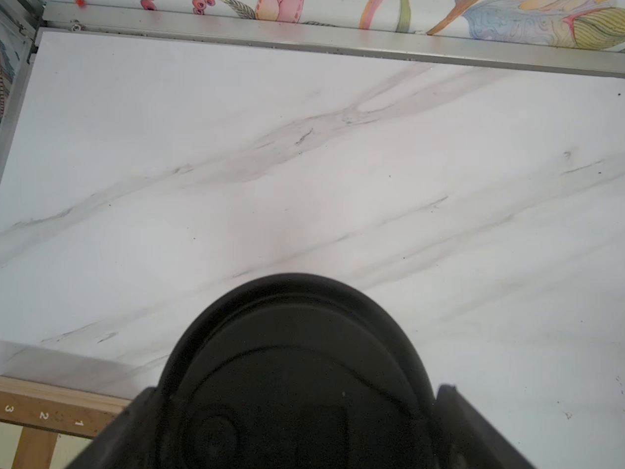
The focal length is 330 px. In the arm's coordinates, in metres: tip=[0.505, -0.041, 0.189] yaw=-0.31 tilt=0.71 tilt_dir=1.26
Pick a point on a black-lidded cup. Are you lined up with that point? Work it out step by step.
Black-lidded cup: at (291, 416)
Where the gripper would land if lowered vertically: (300, 406)
Offset right in the image ~ -0.002 m
Offset up in the image ~ -0.001 m
Image right, in the arm's axes = (cos(yaw), sin(yaw)) = (cos(-0.31), sin(-0.31)) = (0.952, -0.305)
Image up, in the arm's axes = (-sin(yaw), cos(yaw)) = (0.305, 0.952)
Move = offset right * image right + offset up * image up = -0.002 * (0.952, -0.305) + (-0.001) * (0.305, 0.952) = (-0.002, 0.000) m
New position = tip + move = (0.505, -0.041) + (-0.002, 0.000) = (0.503, -0.041) m
Length of the move = sqrt((-0.002)**2 + 0.000**2) = 0.002 m
Lined up (within 0.02 m)? 0.002 < 0.02, so yes
